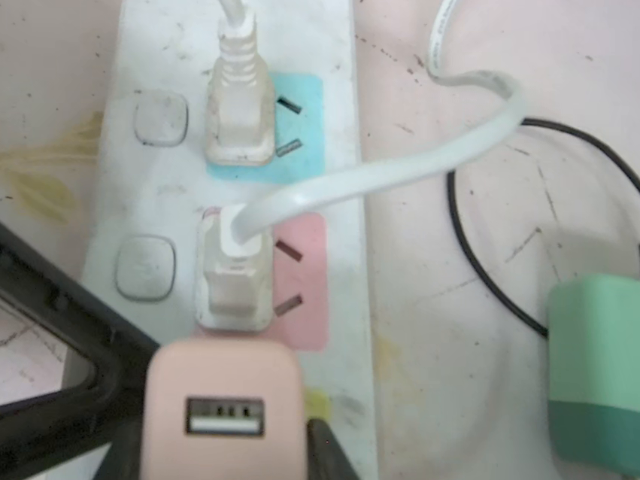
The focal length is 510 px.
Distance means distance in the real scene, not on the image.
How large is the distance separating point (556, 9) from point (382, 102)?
85 mm

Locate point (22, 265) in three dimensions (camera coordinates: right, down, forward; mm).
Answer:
(-59, 5, 93)

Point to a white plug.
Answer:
(232, 281)

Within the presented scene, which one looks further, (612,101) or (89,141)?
(612,101)

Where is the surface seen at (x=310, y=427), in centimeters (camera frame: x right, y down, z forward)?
(-0.3, 3.0, 9.5)

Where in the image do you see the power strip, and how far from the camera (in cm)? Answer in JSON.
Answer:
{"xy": [284, 15], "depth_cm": 17.2}

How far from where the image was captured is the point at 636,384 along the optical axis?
0.151 meters

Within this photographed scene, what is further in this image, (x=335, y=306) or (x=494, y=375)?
(x=494, y=375)

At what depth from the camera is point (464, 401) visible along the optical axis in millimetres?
170

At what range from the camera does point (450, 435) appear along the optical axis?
0.167 meters

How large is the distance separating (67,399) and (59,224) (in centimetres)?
7.0

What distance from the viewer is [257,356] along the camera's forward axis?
0.091m

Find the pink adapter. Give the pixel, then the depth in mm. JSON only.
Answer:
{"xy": [224, 383], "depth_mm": 88}

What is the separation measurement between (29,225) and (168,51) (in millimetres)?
72

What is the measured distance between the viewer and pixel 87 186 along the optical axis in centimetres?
16.1

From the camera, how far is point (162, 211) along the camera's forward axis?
14.7 cm

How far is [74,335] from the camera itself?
107 millimetres

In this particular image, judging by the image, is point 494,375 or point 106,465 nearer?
point 106,465

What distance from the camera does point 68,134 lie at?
165mm

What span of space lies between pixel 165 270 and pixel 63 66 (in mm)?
89
